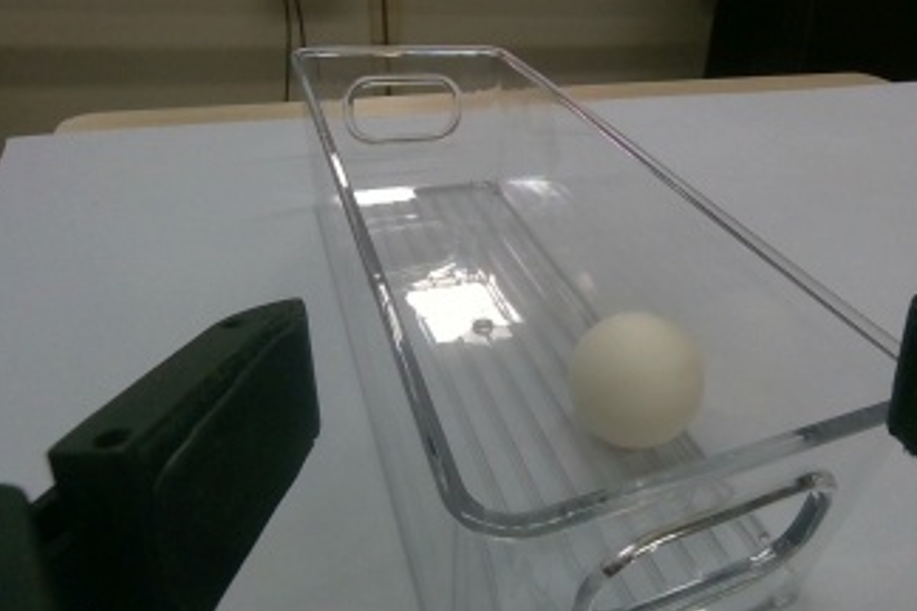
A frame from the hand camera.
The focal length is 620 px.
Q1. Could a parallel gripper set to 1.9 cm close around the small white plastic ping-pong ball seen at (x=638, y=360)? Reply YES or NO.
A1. NO

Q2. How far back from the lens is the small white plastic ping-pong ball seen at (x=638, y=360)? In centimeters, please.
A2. About 17.4 cm

